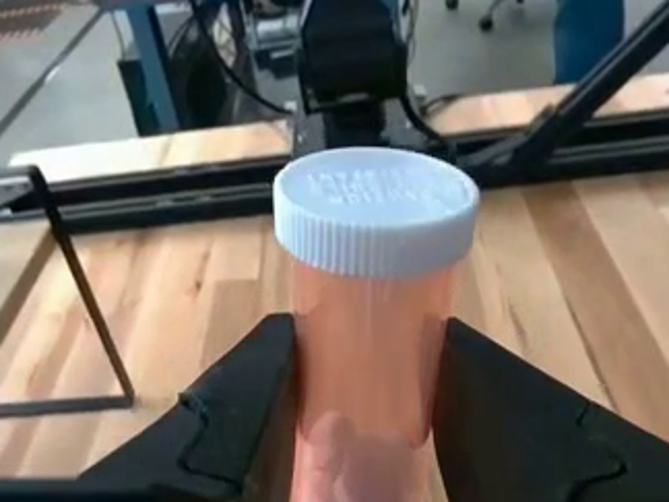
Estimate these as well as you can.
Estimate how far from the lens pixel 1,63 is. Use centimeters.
I'd say 358 centimeters.
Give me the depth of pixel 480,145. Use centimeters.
The depth is 60 centimeters.
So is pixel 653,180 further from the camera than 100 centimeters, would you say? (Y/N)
N
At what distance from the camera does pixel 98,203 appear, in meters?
Depth: 0.63 meters.
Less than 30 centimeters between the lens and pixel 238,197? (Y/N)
N
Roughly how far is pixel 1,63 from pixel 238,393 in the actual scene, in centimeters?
My estimate is 409 centimeters.
